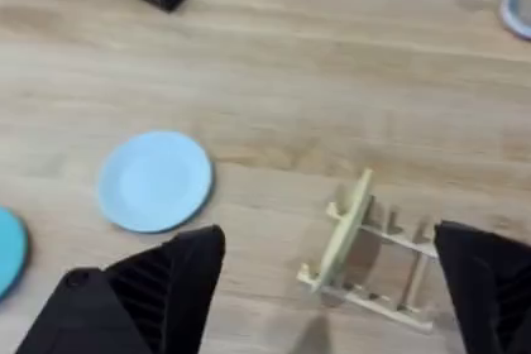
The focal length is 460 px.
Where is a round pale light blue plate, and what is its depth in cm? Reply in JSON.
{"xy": [157, 175], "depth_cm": 47.3}
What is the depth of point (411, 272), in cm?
43.5
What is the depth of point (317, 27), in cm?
56.2
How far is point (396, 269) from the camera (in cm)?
43.7
